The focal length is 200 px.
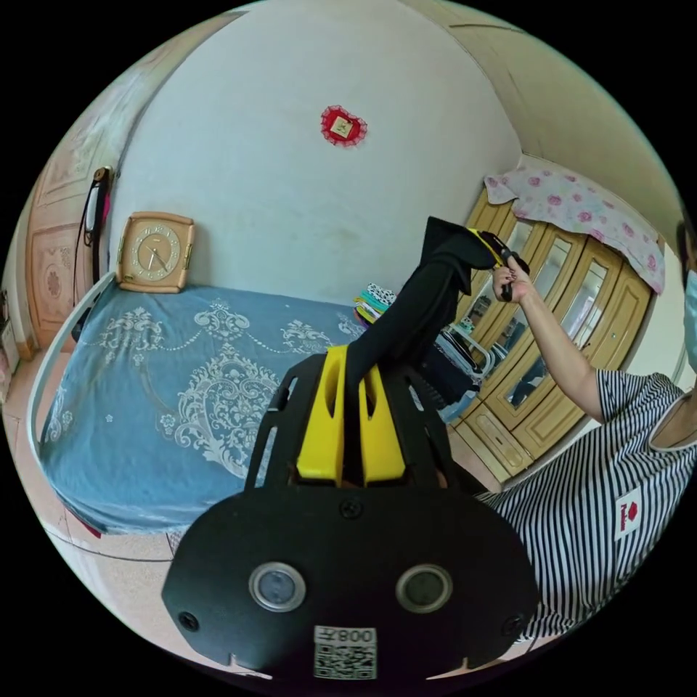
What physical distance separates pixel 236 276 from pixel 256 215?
445mm

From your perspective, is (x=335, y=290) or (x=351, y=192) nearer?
(x=351, y=192)

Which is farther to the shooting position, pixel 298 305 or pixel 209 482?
pixel 298 305

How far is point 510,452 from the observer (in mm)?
1642

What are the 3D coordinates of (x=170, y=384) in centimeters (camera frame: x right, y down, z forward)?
(-68.2, 11.2, 58.2)

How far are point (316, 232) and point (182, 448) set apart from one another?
58.19 inches

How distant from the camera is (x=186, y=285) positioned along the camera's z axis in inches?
41.35

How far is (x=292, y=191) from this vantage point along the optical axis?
1.035m

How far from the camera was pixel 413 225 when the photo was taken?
159.5cm

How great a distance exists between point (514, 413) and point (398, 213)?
7.091 ft

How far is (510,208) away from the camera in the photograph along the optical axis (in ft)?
4.210

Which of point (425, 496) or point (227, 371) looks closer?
point (425, 496)

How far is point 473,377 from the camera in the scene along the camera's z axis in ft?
4.281

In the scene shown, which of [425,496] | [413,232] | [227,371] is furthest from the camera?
[413,232]

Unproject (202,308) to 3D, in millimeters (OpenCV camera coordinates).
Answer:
(-864, -269, 986)

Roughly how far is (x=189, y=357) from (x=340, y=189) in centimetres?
138.1

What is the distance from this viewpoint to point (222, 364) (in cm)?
78.0

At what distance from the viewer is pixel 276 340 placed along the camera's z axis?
106.5 centimetres

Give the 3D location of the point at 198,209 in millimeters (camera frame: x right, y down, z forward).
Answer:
(-926, -876, 833)

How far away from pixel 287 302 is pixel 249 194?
2.611 feet

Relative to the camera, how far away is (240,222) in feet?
3.392

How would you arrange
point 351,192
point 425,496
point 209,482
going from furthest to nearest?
point 351,192 → point 209,482 → point 425,496

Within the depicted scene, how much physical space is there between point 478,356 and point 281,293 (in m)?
1.732
